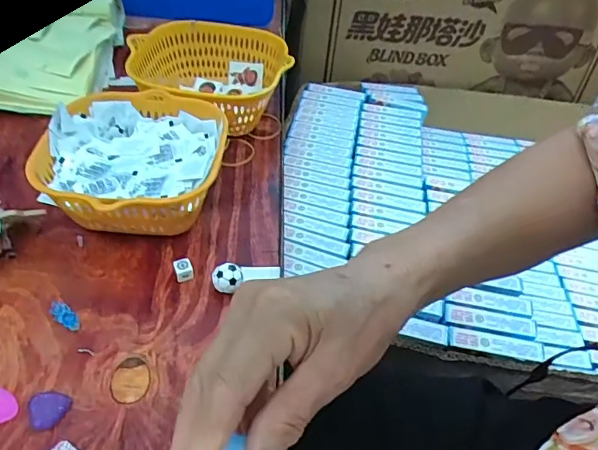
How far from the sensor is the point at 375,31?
0.741 m

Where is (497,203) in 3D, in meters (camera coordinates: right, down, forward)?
(0.122, -0.013, 0.300)

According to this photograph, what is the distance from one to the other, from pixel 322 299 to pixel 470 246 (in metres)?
0.107

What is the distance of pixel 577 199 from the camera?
11.98 inches

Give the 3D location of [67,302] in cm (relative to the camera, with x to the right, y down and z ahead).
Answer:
(-16.4, 5.5, 34.4)

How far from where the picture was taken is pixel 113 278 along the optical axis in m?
0.360

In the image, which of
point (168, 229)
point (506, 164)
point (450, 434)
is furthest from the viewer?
point (450, 434)

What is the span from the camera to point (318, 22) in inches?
32.29

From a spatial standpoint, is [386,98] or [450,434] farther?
[386,98]

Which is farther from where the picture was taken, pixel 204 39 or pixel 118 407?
pixel 204 39

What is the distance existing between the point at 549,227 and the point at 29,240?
37.8cm

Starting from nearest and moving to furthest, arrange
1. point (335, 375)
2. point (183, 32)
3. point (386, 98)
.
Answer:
1. point (335, 375)
2. point (183, 32)
3. point (386, 98)

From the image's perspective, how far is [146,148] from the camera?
0.411 meters

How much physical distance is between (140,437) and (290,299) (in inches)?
5.73

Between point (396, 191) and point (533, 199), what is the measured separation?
31.7cm

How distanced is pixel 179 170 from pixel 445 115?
569 mm

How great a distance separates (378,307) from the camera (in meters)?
0.236

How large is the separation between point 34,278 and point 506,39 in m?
0.746

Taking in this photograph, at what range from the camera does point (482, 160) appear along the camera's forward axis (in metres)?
0.784

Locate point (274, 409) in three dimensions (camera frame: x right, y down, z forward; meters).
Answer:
(-0.010, 0.079, 0.209)

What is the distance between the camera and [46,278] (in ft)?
1.175

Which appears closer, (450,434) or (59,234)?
(59,234)

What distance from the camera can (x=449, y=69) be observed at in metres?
0.790
